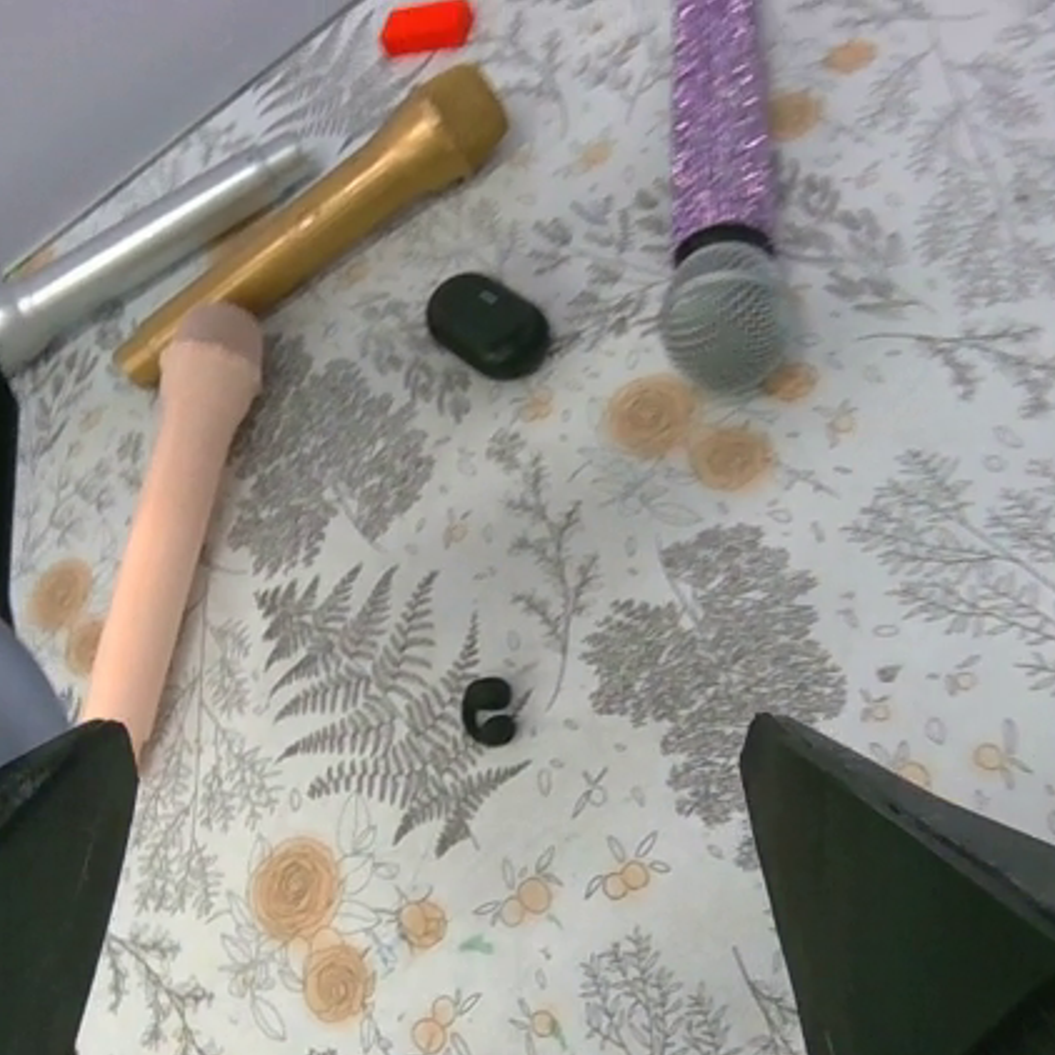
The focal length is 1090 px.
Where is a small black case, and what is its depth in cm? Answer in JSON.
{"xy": [488, 323], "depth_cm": 47.3}
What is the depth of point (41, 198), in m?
0.744
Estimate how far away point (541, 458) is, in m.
0.459
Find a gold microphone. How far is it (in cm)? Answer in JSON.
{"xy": [436, 141], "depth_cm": 51.6}
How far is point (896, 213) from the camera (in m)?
0.437
